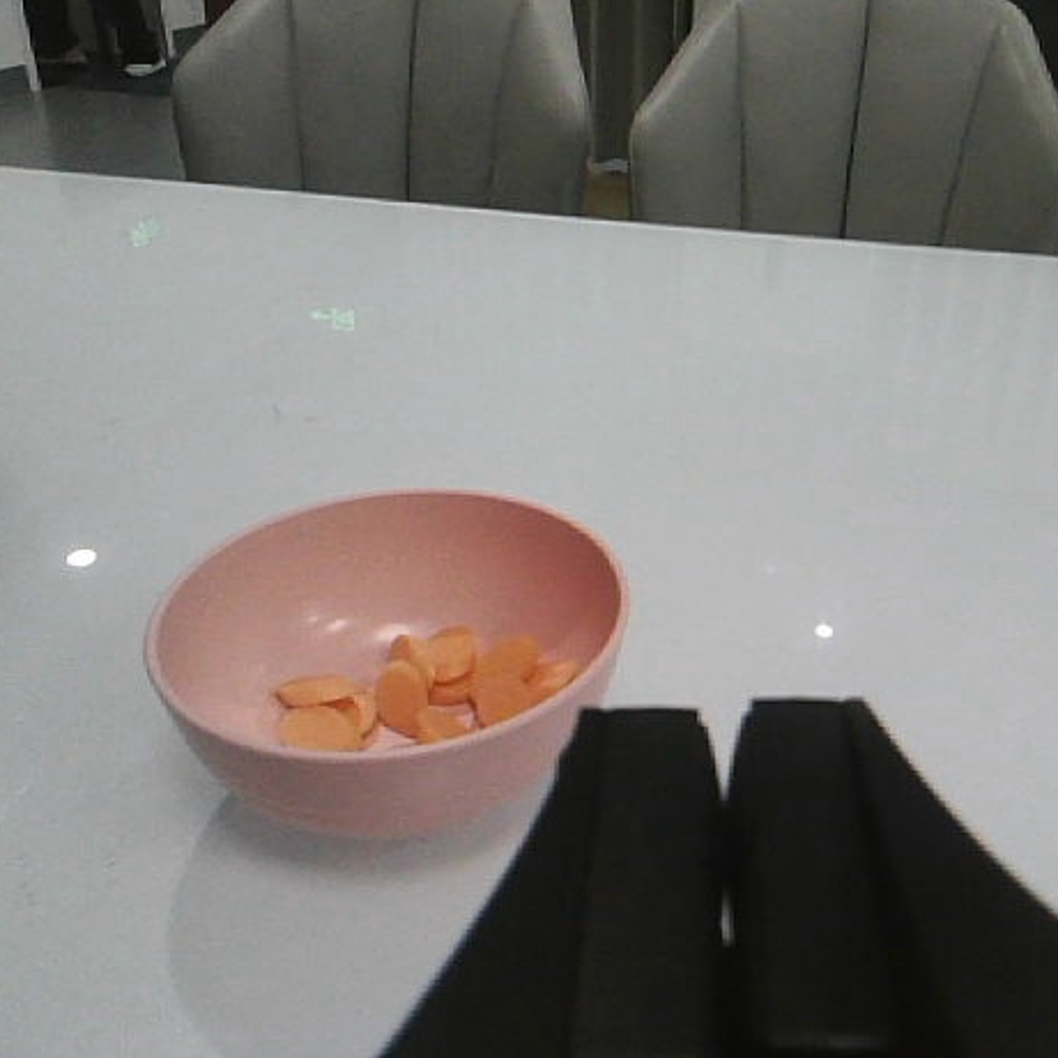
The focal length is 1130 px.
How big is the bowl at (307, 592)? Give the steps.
Physical size ≈ 12.3 cm
Opposite edges: (146, 663), (615, 663)
Apparent size = 615 - 146 = 469 px
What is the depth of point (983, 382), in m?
0.651
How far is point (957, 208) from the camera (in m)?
1.241
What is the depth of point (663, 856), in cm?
8.6
